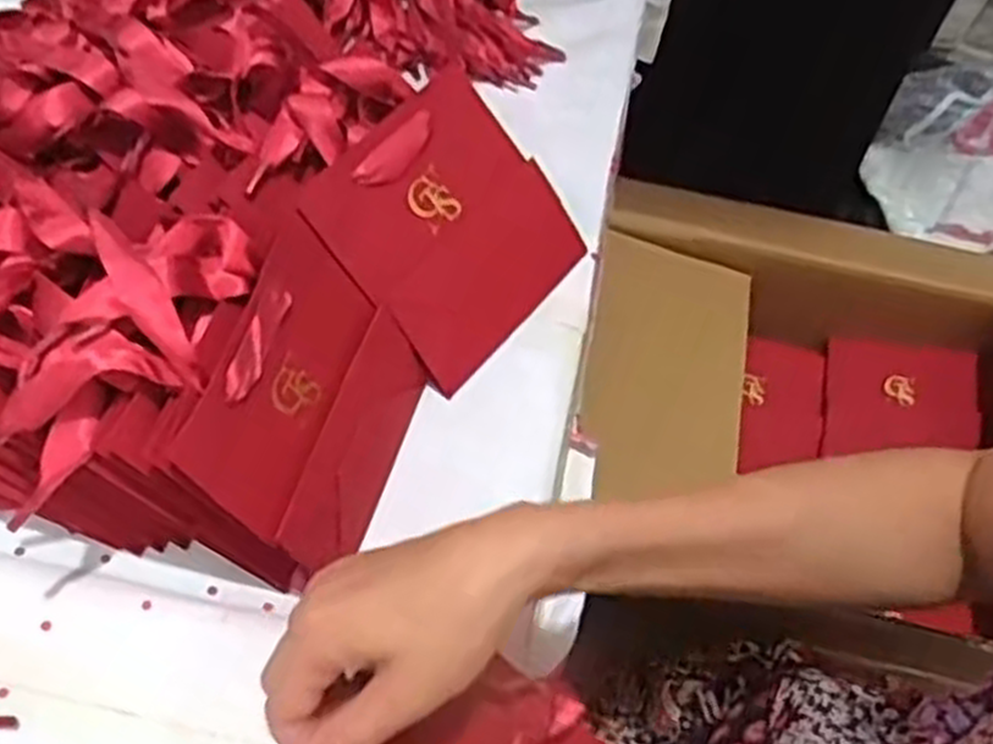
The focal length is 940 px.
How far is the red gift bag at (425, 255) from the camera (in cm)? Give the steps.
Opposite edges: (374, 130), (526, 321)
Actual size ≈ 14.1 cm
Apparent size = sqrt((526 - 374)^2 + (321 - 130)^2) = 244 px
Depth = focal length * actual size / apparent size = 940 * 14.1 / 244 = 54.3 cm
